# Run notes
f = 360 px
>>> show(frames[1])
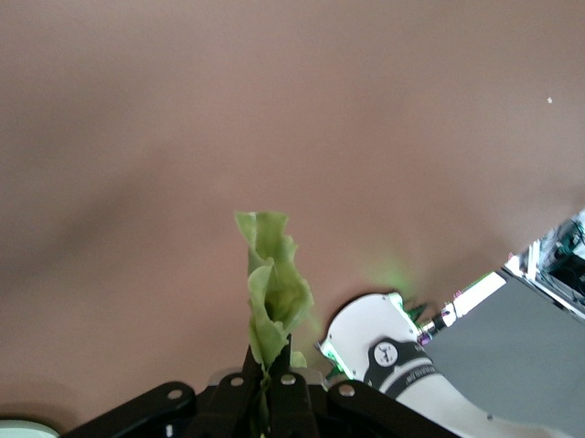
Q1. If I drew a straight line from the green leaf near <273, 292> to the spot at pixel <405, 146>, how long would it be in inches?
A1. 17.0 inches

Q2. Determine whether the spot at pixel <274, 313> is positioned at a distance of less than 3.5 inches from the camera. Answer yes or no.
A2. No

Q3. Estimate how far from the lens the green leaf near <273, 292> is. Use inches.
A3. 5.6 inches

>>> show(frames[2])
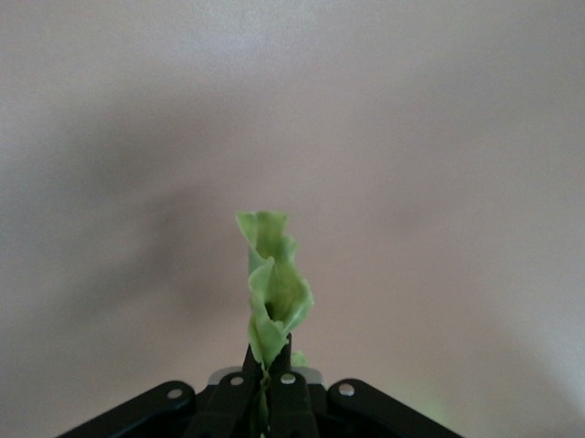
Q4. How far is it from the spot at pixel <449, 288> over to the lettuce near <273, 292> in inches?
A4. 12.5 inches

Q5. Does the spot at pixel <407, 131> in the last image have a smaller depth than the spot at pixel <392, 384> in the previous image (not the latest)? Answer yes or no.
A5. Yes

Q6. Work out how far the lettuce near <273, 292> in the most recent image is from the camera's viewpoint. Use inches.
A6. 5.6 inches

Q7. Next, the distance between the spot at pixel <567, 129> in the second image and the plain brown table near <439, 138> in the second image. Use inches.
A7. 5.5 inches

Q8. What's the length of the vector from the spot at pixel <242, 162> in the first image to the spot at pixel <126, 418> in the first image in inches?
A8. 13.8 inches

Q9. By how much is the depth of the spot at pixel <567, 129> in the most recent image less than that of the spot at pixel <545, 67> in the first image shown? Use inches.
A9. 8.1 inches

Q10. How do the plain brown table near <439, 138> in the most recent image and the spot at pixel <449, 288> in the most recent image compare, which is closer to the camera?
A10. The plain brown table near <439, 138> in the most recent image

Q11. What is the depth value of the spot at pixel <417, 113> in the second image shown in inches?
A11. 11.9 inches

